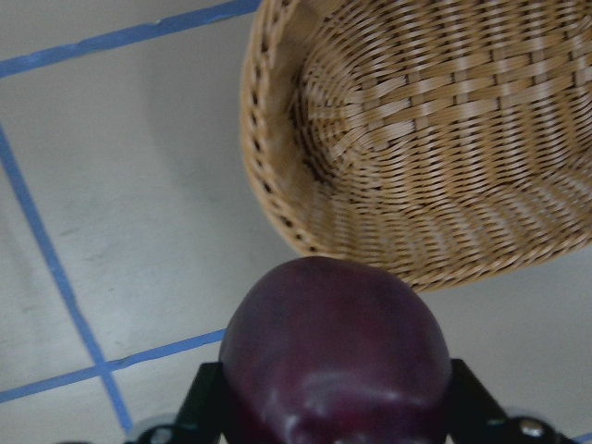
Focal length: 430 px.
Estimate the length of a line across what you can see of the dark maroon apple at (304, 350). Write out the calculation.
Real span: about 7.5 cm
Opposite edges: (220, 350), (447, 350)
Span in pixels = 447 - 220 = 227 px
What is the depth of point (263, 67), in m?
0.238
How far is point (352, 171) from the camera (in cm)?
32.4
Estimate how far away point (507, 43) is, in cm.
31.3
